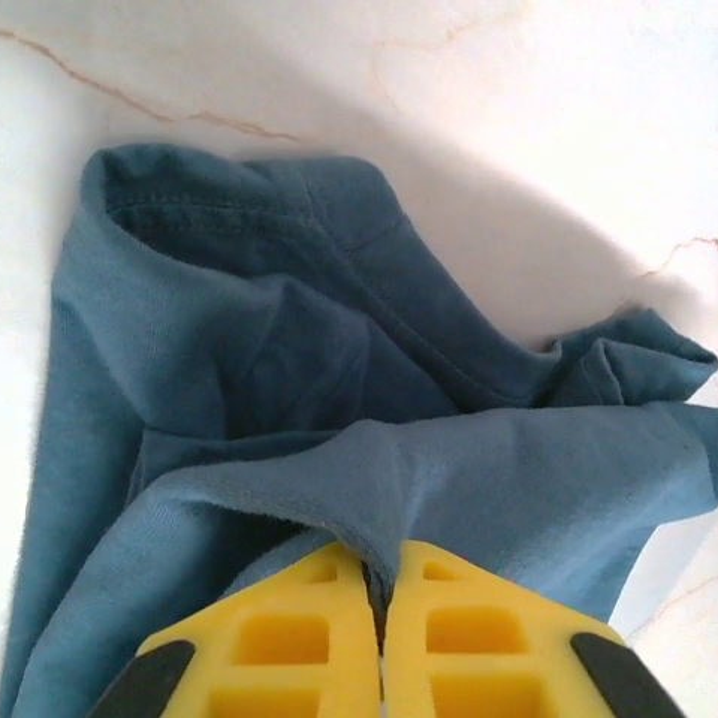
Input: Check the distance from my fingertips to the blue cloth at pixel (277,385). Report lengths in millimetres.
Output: Something like 73 mm.
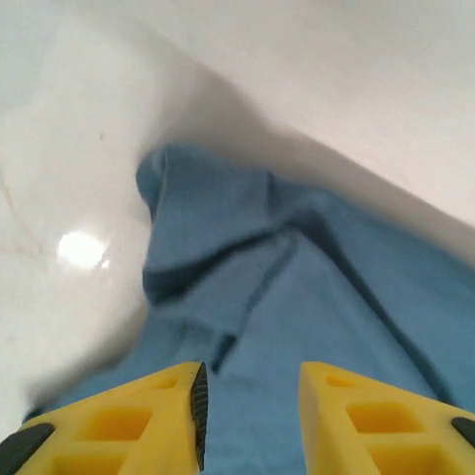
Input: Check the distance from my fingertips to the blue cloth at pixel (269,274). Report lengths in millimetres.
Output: Something like 68 mm.
